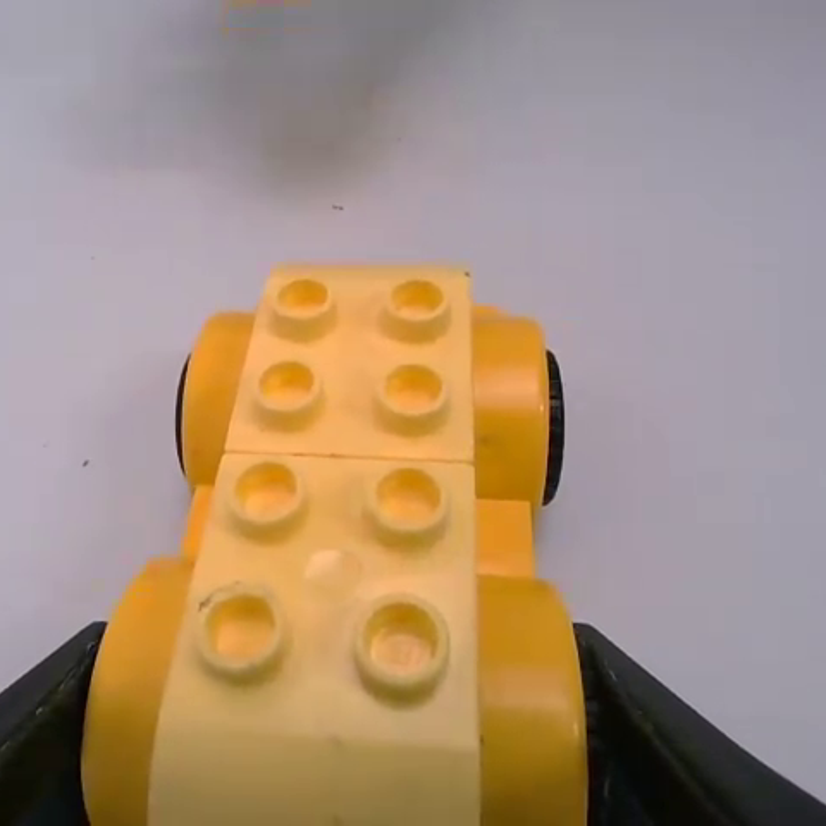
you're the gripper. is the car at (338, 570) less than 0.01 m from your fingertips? no
